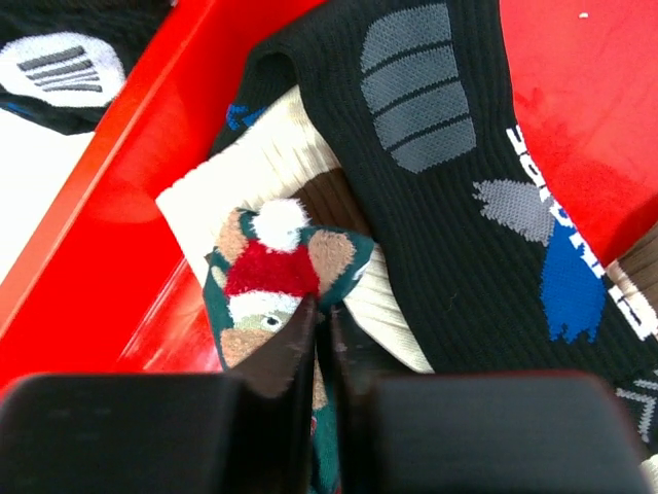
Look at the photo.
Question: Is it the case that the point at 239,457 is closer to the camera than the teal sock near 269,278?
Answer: Yes.

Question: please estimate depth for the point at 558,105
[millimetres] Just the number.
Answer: 182

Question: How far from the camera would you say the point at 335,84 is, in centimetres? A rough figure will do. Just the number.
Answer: 15

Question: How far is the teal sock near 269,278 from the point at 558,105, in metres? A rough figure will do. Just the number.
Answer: 0.15

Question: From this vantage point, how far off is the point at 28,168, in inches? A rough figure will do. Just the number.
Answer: 9

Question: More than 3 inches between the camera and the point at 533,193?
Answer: Yes.

